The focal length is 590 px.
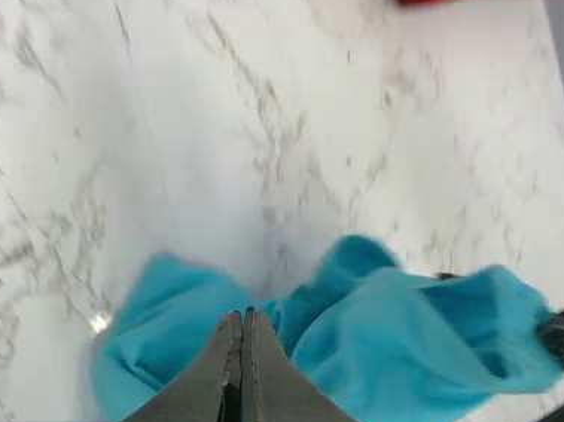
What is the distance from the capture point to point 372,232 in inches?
20.70

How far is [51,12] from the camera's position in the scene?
0.400 meters

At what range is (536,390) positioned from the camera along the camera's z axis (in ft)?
0.742

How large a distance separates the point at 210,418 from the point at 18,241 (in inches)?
12.95

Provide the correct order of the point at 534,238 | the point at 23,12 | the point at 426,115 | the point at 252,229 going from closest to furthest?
1. the point at 23,12
2. the point at 252,229
3. the point at 426,115
4. the point at 534,238

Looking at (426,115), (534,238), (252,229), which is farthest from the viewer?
(534,238)

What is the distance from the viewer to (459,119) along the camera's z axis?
60.5cm

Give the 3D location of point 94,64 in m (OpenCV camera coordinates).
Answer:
(-0.132, -0.103, 0.411)

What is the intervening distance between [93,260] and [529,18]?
0.562 m

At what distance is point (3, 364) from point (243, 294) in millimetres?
174

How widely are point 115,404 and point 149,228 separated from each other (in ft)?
0.410

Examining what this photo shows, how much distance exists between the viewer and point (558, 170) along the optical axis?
68.4cm

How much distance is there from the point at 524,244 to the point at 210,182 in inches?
14.55

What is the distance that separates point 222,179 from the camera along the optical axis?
453mm

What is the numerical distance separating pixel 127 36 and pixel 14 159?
0.124 metres

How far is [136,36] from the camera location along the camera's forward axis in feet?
1.414

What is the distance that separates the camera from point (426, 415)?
0.819 feet

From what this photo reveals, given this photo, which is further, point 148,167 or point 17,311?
point 148,167

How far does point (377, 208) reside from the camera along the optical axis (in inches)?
20.93

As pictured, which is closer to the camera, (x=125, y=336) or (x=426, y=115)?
(x=125, y=336)

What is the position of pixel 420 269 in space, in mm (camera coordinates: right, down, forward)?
(129, 56, 551)

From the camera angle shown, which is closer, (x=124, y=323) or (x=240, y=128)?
(x=124, y=323)

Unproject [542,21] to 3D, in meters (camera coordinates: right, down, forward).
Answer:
(0.298, -0.217, 0.701)
